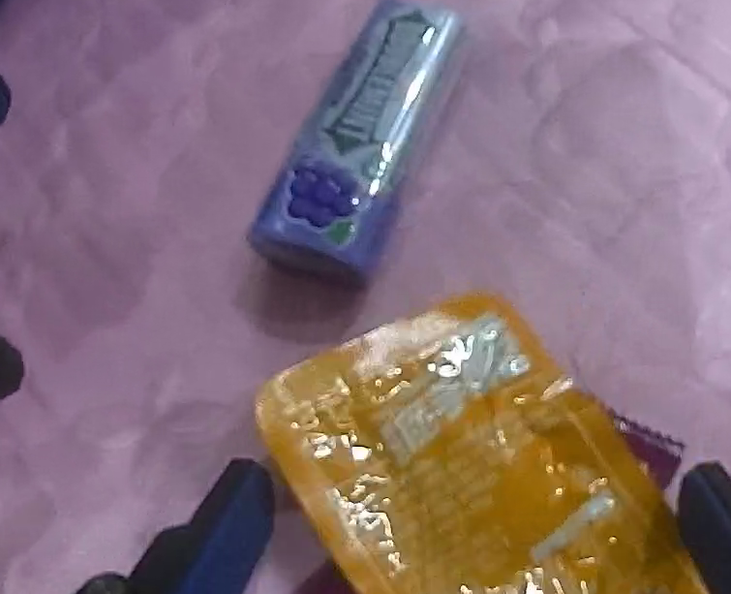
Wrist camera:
the point at [257, 62] z distance from camera - 7 inches
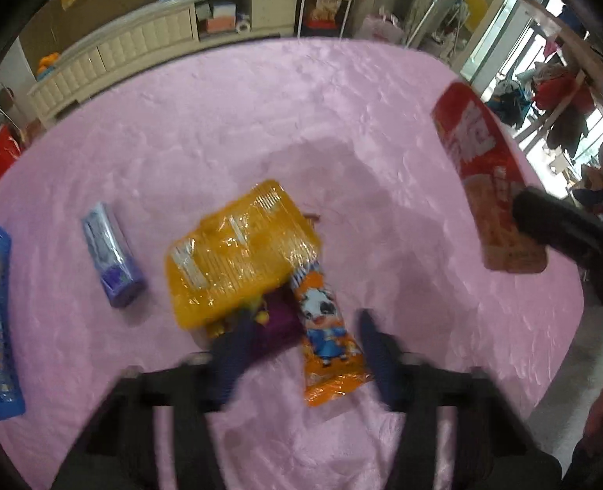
the point at [138, 355] z distance from camera - 4 inches
